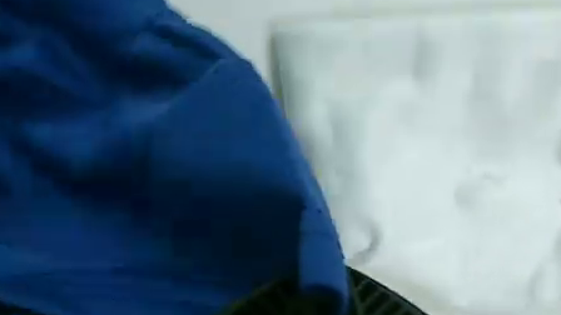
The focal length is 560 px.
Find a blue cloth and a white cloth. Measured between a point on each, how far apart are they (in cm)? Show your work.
Blue cloth: pixel (133, 185), depth ≈ 19.4 cm
White cloth: pixel (467, 136), depth ≈ 25.4 cm
Gap across the image ≈ 12.8 cm
Depth gap = 25.4 - 19.4 = 6.0 cm
Distance = √(gap across the image² + depth gap²) = √(12.8² + 6.0²) = 14.1 cm
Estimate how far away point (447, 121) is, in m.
0.252
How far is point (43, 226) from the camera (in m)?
0.197
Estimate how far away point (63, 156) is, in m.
0.196
